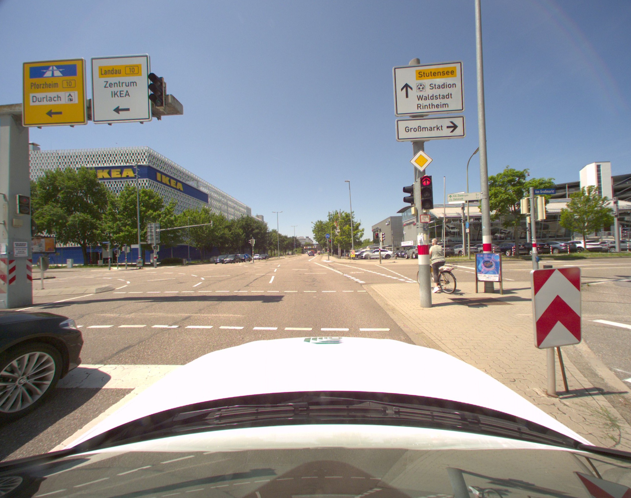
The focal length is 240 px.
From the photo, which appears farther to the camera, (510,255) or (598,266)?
(510,255)

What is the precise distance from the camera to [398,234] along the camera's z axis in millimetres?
74889

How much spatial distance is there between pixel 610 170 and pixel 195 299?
119 meters

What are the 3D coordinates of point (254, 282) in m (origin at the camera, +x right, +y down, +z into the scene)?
(-3.11, 1.63, 11.23)

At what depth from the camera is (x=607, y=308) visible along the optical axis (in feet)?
17.4

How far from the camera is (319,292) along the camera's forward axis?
822 cm

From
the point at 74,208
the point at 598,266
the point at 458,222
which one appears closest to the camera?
the point at 598,266

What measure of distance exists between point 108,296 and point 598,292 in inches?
623

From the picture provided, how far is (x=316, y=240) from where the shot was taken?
68.3 meters

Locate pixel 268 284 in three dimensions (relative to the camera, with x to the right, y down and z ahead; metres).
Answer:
(-2.28, 1.59, 10.43)

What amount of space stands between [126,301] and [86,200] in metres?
54.2

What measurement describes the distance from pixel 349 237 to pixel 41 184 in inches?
2243

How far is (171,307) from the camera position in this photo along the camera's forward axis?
20.9 ft

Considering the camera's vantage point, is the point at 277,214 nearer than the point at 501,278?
No

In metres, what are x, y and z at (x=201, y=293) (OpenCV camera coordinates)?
(-4.16, 1.61, 8.32)

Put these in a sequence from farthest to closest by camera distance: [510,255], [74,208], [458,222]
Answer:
1. [74,208]
2. [458,222]
3. [510,255]

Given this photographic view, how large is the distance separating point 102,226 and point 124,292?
1817 inches

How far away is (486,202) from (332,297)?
780 inches

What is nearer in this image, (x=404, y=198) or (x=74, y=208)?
(x=404, y=198)

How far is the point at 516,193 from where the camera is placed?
859 inches

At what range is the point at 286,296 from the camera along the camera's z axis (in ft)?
24.8

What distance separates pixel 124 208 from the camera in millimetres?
42460

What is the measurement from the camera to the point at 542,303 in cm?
591
